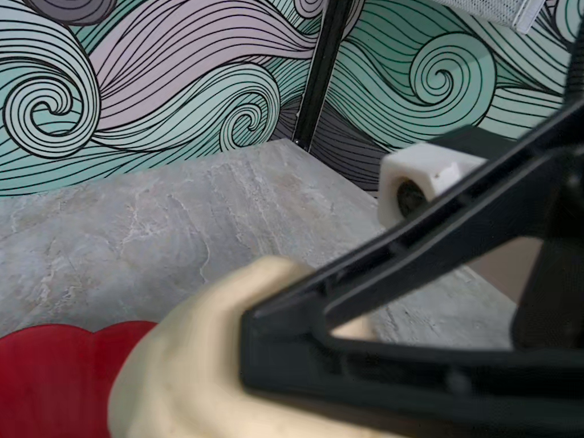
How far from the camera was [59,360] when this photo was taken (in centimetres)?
26.2

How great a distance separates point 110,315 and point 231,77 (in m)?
0.429

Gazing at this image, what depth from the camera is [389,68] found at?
0.694 metres

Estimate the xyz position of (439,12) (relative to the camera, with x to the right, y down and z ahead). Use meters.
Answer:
(0.221, -0.292, 0.624)

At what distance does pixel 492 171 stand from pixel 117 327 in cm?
29.2

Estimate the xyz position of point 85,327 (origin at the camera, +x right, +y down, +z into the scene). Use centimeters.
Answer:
(-19.4, 9.5, 34.0)

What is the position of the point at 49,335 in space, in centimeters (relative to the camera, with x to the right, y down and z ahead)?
(-18.2, 8.2, 26.9)

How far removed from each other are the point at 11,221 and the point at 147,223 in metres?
0.148

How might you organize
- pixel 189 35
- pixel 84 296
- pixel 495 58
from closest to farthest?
pixel 84 296 < pixel 189 35 < pixel 495 58

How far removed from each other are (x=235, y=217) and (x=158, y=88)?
211mm

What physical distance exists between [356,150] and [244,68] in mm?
264

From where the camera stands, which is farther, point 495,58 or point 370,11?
point 370,11

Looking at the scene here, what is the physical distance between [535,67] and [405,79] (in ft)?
0.606

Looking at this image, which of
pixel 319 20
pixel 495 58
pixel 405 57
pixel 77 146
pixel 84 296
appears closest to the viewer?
pixel 84 296

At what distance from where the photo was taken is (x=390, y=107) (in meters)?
0.710

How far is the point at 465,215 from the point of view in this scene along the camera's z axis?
0.075 metres

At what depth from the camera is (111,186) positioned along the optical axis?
51.3 centimetres

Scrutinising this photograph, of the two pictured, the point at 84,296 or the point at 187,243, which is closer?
the point at 84,296

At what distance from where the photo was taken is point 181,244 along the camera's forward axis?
461mm

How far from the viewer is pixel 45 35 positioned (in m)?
0.425

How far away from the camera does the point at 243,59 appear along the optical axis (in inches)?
25.41

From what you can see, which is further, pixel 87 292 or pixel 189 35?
pixel 189 35

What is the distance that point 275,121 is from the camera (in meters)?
0.773
